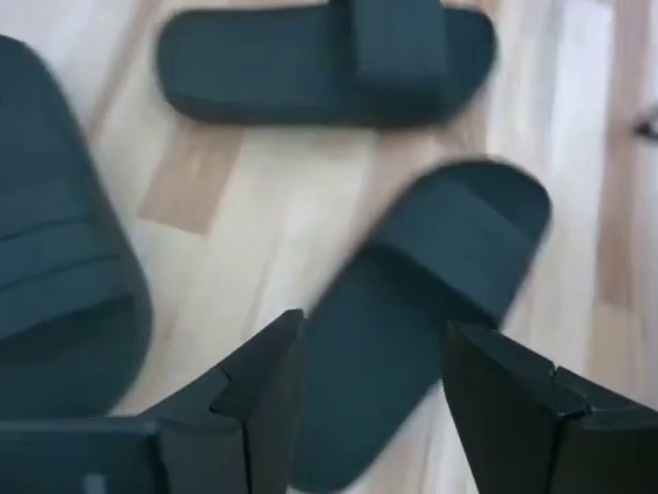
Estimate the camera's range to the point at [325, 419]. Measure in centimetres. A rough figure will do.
23
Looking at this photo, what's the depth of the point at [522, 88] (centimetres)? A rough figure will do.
35
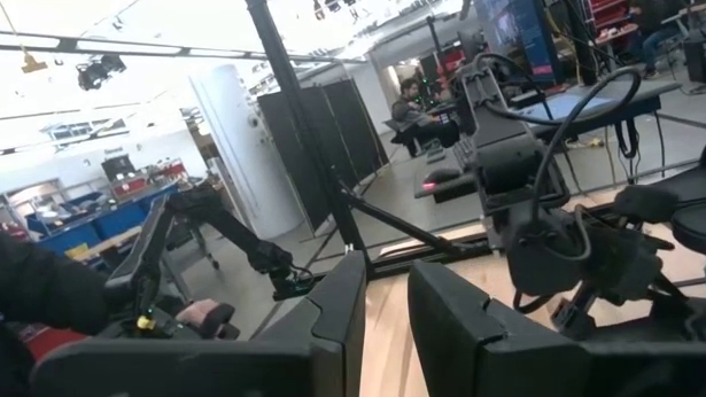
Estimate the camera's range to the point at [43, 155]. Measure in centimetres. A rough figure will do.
409
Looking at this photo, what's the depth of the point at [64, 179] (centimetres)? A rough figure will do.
419
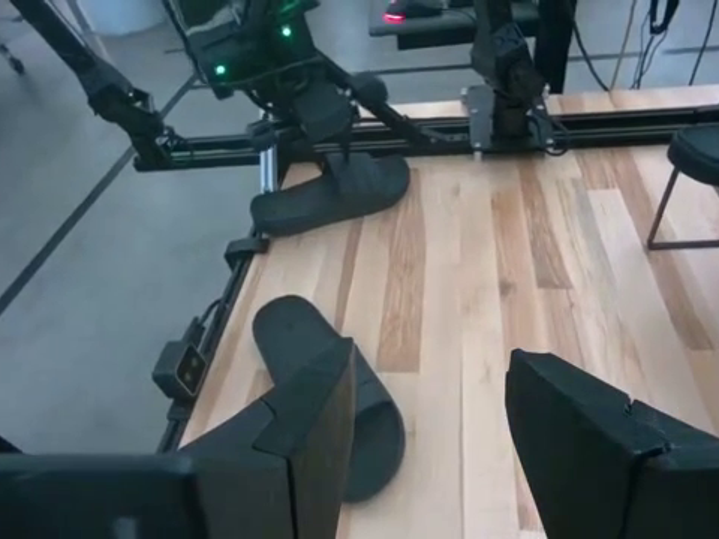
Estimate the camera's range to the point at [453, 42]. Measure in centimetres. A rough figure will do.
105
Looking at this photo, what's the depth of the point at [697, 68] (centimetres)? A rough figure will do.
253
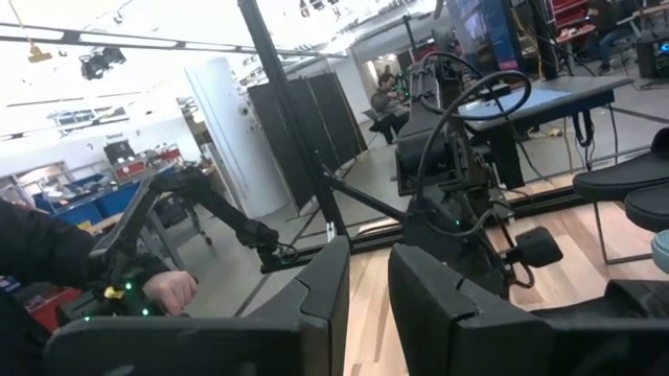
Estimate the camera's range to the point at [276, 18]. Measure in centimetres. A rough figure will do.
485
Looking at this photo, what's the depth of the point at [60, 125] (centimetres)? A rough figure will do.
414
